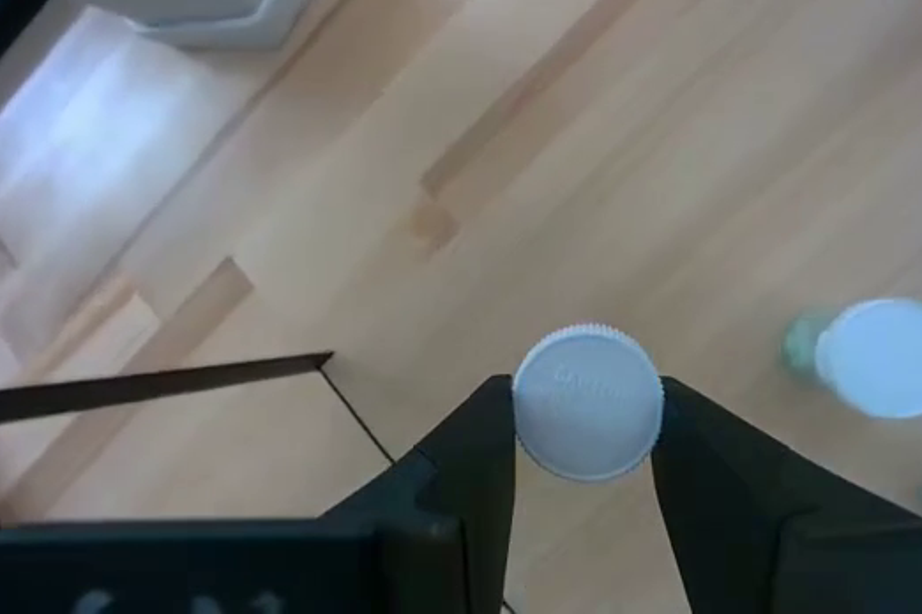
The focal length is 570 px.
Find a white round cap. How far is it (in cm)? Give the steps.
Pixel: (587, 390)
Endpoints: (588, 325), (588, 480)
Size in pixels = 480 - 325 = 155 px
Real size ≈ 2.6 cm
Depth = focal length * real size / size in pixels = 570 * 2.6 / 155 = 9.6 cm
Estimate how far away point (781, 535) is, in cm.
5.9
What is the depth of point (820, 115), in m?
0.185
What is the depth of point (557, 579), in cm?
20.0
